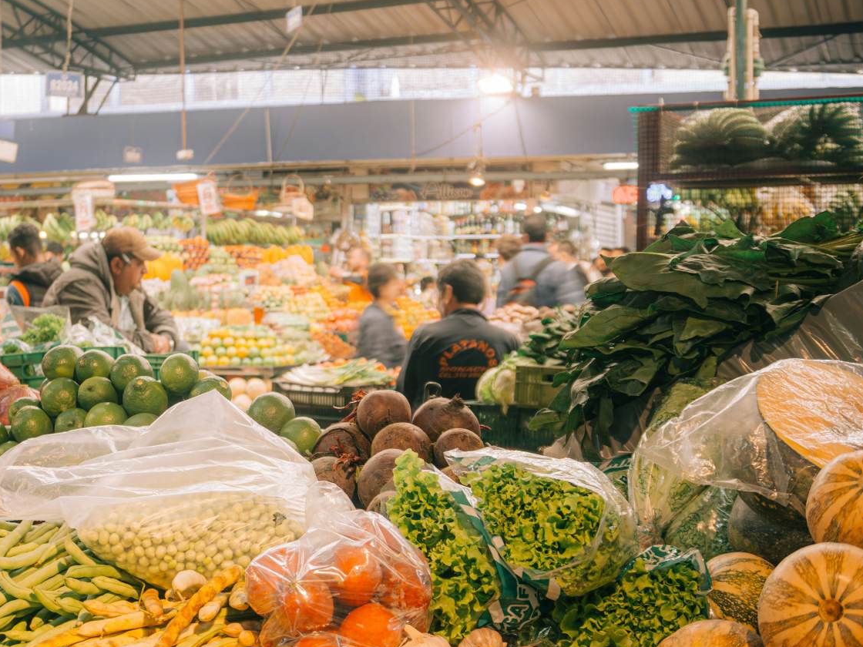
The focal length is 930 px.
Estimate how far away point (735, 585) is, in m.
1.879
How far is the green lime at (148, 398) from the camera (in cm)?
346.5
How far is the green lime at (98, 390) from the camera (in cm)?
349.8
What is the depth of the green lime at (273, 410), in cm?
341.6
